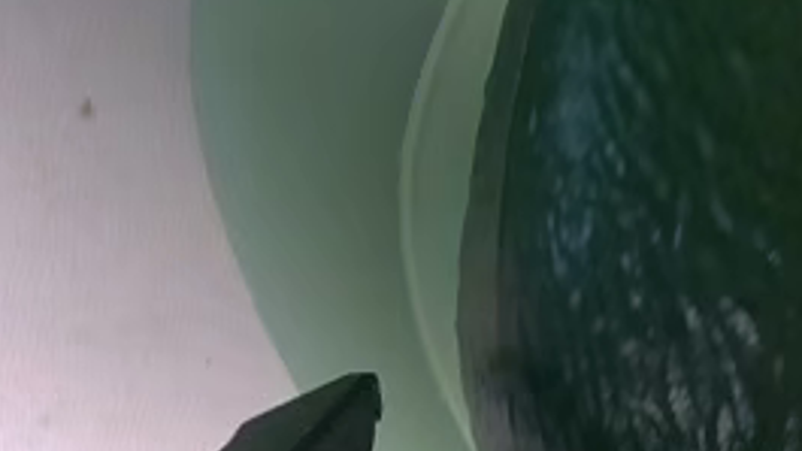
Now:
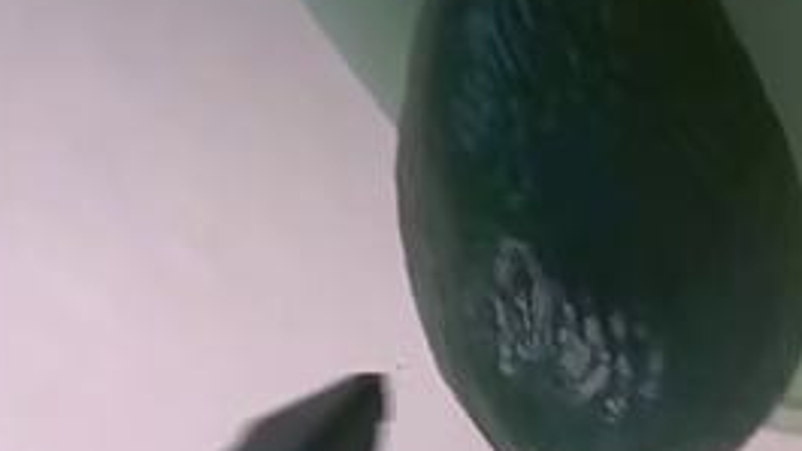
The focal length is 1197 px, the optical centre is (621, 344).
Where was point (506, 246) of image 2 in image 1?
moved
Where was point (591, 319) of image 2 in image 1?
moved
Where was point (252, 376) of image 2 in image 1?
out of view
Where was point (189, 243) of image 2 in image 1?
out of view
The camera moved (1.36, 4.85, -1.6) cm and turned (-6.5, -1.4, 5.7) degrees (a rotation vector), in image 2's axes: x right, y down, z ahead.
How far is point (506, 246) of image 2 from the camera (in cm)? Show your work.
Same point in image 1: it moved, so can't triangulate
Depth ~ 15.1 cm
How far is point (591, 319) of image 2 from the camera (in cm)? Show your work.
Same point in image 1: it moved, so can't triangulate
Depth ~ 15.1 cm
